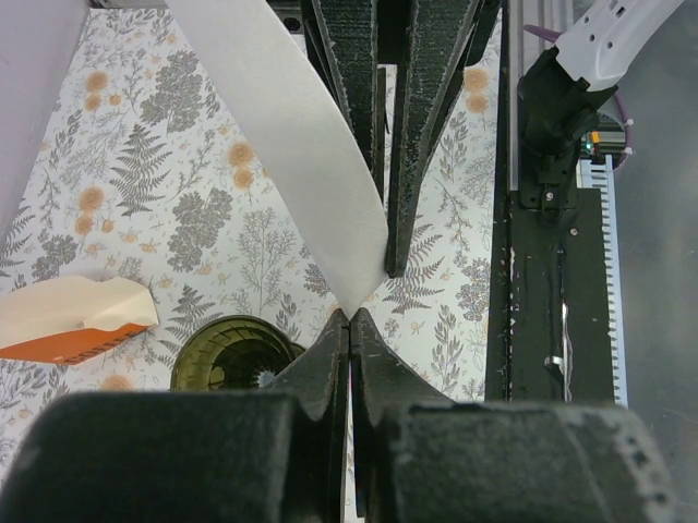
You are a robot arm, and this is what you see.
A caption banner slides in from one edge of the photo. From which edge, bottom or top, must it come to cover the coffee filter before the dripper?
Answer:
top
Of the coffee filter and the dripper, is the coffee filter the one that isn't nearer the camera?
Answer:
no
